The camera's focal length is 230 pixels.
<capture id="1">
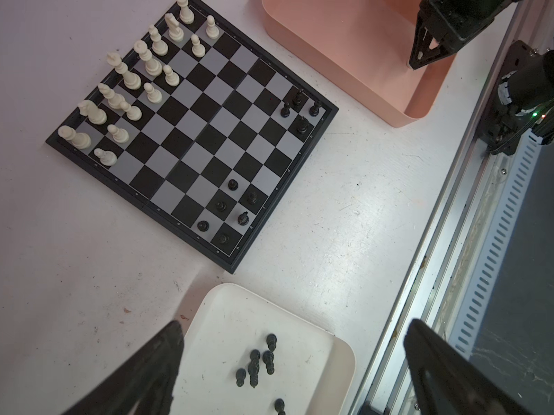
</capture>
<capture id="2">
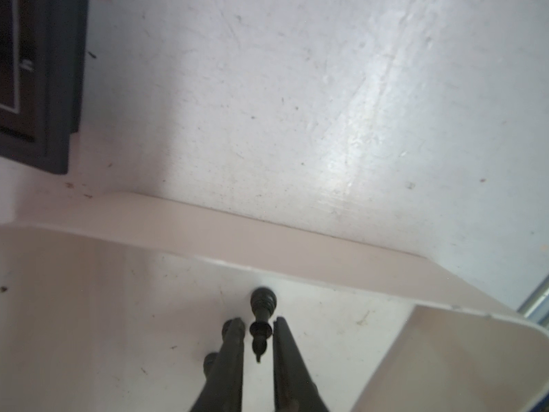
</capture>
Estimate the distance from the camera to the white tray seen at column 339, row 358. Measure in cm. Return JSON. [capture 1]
{"result_cm": 28.6}

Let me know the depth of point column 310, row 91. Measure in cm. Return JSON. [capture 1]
{"result_cm": 31.1}

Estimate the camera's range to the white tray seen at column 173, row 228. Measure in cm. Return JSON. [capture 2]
{"result_cm": 7.0}

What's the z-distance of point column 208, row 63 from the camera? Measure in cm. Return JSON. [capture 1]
{"result_cm": 30.5}

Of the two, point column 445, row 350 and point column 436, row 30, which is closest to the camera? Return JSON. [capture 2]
{"result": "point column 436, row 30"}

